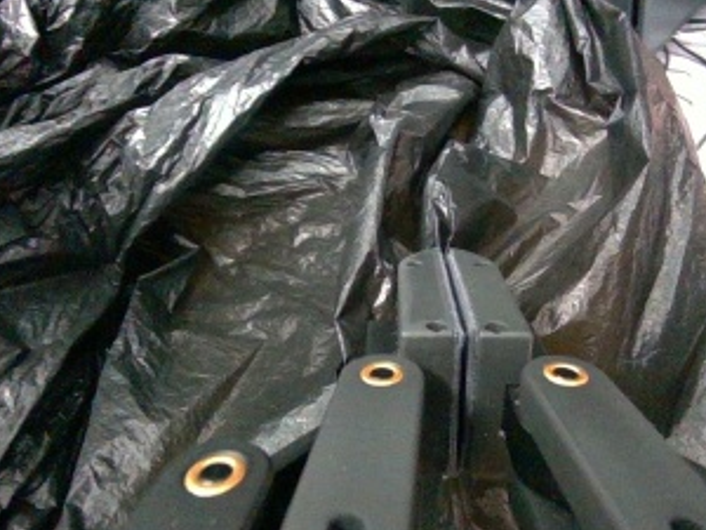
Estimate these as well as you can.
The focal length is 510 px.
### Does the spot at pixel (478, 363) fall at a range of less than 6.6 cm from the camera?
no

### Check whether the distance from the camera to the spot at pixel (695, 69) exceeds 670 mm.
yes

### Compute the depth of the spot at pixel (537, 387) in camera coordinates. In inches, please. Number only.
2.8

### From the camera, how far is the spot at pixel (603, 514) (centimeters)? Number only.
5.0

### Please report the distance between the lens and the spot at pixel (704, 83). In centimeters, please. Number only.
146.1

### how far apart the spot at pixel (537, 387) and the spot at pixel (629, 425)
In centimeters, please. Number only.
1.3

